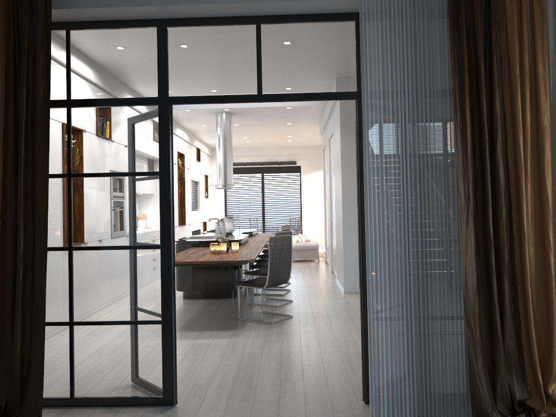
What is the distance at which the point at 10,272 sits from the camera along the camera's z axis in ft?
10.00

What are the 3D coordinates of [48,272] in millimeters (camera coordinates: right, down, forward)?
(-1615, 540, 3380)

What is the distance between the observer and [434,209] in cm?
305

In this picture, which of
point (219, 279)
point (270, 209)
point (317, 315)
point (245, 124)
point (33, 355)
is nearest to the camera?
point (33, 355)

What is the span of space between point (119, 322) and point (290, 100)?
1.95m

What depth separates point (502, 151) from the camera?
2.99 m

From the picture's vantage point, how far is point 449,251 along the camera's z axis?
3.03m

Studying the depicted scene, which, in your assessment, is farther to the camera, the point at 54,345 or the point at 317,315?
the point at 317,315

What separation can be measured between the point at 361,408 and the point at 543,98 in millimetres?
2313

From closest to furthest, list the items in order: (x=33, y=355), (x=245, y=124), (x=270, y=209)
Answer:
(x=33, y=355) < (x=245, y=124) < (x=270, y=209)

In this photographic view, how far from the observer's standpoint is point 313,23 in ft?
11.0

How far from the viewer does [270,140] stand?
47.5ft

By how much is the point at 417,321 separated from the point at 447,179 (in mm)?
916

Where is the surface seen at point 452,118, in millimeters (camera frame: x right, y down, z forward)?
(1114, -496, 3072)

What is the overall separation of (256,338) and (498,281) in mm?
2742

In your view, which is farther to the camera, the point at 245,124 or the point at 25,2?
the point at 245,124

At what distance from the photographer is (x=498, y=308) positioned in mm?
2899

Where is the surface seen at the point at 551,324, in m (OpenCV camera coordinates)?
(1.64, 0.77, 2.89)

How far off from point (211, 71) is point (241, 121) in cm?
777

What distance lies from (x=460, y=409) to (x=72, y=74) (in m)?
3.42

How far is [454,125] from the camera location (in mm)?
2924

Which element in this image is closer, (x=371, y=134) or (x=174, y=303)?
(x=371, y=134)

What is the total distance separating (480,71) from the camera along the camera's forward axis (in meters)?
2.96
